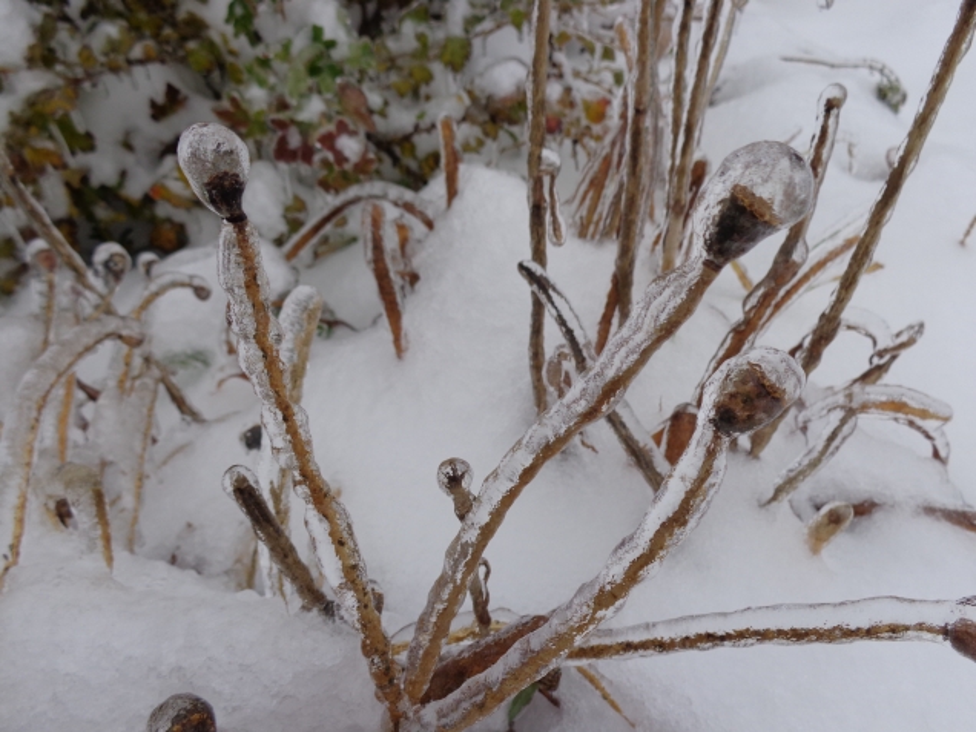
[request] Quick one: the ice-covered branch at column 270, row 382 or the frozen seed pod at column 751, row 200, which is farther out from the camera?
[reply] ice-covered branch
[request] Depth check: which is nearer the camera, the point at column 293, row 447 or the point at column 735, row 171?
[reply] point at column 735, row 171
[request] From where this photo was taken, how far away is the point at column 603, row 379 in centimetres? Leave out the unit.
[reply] 19.2
